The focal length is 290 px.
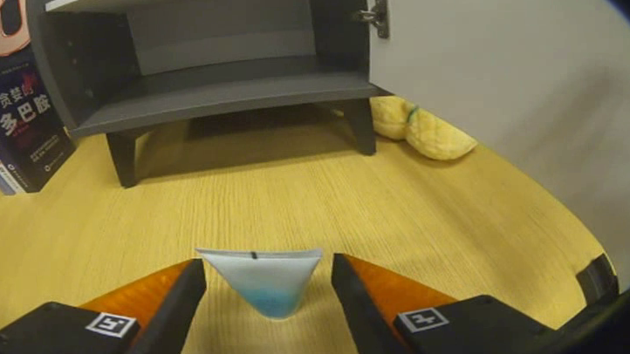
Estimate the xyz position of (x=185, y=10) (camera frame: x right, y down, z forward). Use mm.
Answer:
(-212, -336, 379)

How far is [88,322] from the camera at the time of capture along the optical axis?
0.059 m

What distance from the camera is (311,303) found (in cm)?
20.9

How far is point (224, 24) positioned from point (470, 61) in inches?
16.78

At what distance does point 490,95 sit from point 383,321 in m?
0.185

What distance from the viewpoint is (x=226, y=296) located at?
207mm

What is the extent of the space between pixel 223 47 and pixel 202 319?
0.491m

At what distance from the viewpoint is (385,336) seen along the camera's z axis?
0.081 meters

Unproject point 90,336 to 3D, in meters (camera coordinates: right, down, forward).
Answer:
(-0.064, 0.058, 0.052)

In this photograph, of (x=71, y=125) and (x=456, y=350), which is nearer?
(x=456, y=350)

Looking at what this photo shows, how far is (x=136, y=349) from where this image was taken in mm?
60

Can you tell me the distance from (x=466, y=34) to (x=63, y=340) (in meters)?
0.294

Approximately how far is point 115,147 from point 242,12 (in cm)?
34.6

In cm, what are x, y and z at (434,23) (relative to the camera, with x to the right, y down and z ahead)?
(11.0, -14.6, 19.7)

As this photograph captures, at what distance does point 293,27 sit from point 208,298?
1.687 feet

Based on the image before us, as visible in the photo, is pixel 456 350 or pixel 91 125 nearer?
pixel 456 350

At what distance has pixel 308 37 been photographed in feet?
1.613

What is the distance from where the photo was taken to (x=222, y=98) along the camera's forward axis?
291mm

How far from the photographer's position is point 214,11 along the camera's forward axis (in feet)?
1.310

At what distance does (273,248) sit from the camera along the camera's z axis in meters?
0.260
